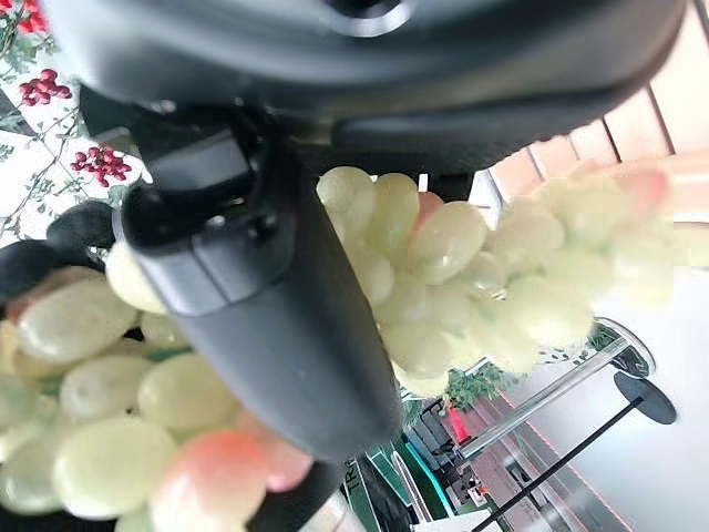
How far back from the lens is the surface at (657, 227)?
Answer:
About 8.6 centimeters
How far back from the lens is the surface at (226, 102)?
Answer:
About 4.9 centimeters
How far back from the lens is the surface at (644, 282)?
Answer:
About 8.4 centimeters
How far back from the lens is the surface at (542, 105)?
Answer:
About 5.1 centimeters
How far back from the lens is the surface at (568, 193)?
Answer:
About 10.1 centimeters
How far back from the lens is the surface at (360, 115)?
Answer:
About 5.2 centimeters
